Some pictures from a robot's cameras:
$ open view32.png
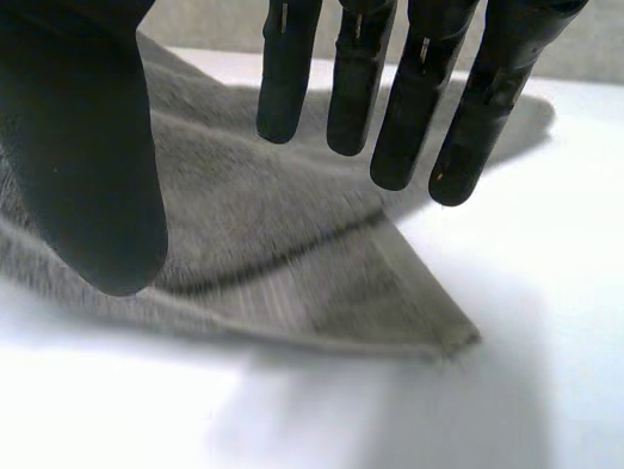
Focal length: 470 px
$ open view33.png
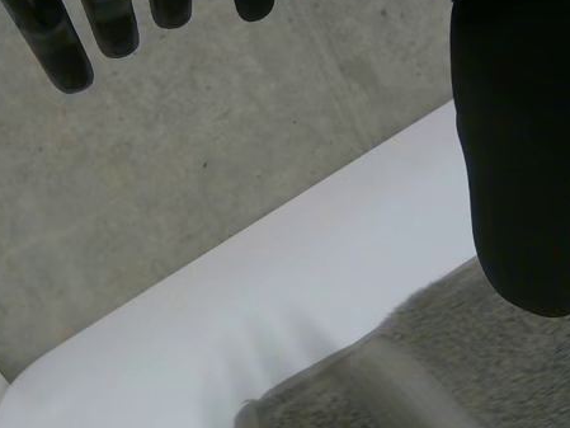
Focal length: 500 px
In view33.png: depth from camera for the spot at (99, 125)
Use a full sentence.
The depth at the spot at (99, 125) is 23.6 inches.
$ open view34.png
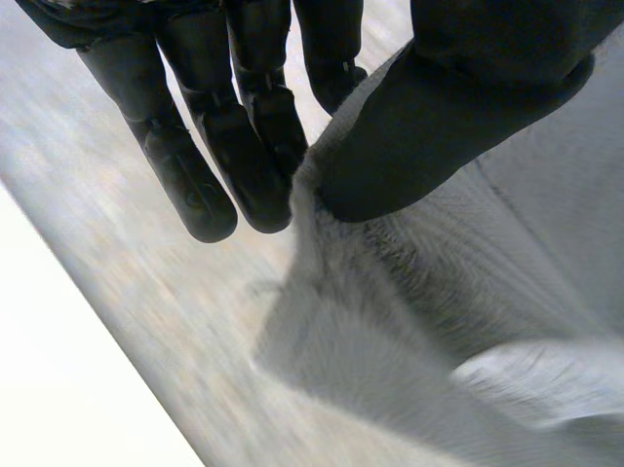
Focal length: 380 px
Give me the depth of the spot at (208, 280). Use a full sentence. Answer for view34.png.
The image puts the spot at (208, 280) at a depth of 22.3 inches.
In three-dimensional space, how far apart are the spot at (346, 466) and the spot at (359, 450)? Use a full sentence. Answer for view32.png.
The straight-line distance between the spot at (346, 466) and the spot at (359, 450) is 0.4 inches.
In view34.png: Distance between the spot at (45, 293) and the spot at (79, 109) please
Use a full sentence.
The spot at (45, 293) and the spot at (79, 109) sit about 12.4 inches from each other.
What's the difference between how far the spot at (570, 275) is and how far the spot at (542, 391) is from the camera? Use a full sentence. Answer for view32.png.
The distance from the camera to the spot at (570, 275) minus the distance to the spot at (542, 391) comes out to 2.6 inches.
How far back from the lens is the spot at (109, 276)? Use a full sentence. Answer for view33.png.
From where the picture was taken, the spot at (109, 276) is about 25.1 inches away.
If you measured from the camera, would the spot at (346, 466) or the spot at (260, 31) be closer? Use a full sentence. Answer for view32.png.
From the camera's viewpoint, the closer of the spot at (346, 466) and the spot at (260, 31) is the spot at (346, 466).
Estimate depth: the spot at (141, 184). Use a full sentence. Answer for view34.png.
The distance between the lens and the spot at (141, 184) is 24.0 inches.
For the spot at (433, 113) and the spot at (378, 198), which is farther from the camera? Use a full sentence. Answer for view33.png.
In terms of distance to the camera, between the spot at (433, 113) and the spot at (378, 198) the larger belongs to the spot at (433, 113).
